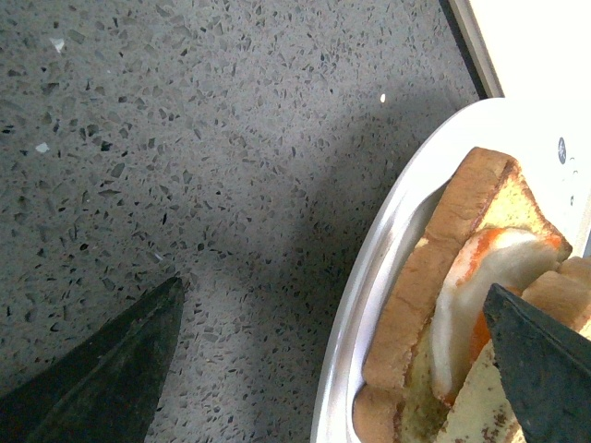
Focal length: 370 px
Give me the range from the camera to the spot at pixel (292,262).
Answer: Depth: 4.9in.
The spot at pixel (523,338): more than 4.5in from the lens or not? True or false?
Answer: False
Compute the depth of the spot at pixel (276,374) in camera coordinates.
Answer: Close to 5.0in.
